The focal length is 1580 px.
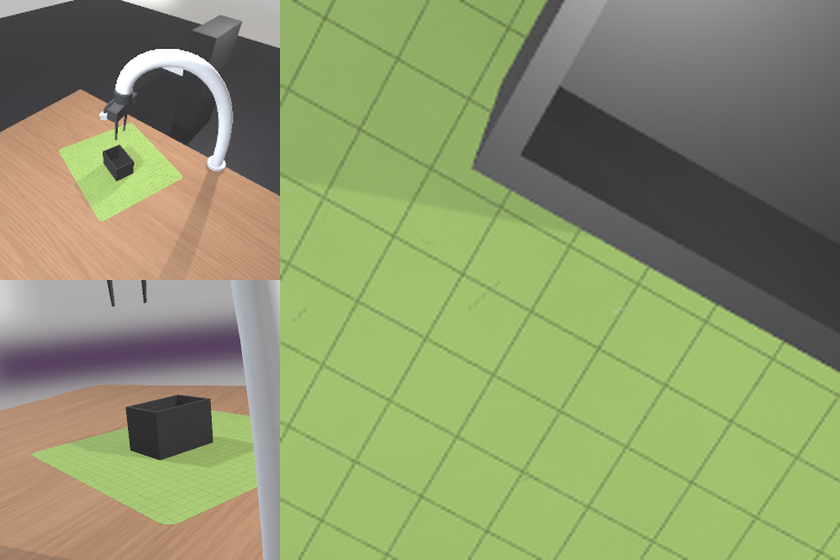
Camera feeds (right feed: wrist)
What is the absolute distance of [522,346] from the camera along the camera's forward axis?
0.349 m

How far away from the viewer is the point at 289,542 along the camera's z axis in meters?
0.364

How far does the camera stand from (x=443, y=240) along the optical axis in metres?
0.343

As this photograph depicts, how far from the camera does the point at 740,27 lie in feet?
1.069

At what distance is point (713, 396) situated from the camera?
352 mm
